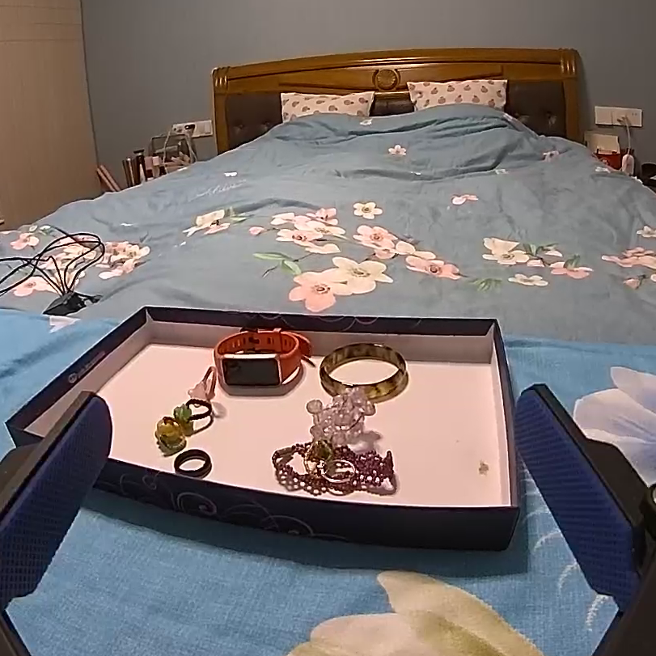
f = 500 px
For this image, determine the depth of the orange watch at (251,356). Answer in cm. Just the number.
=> 34.5
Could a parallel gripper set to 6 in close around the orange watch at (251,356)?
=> yes
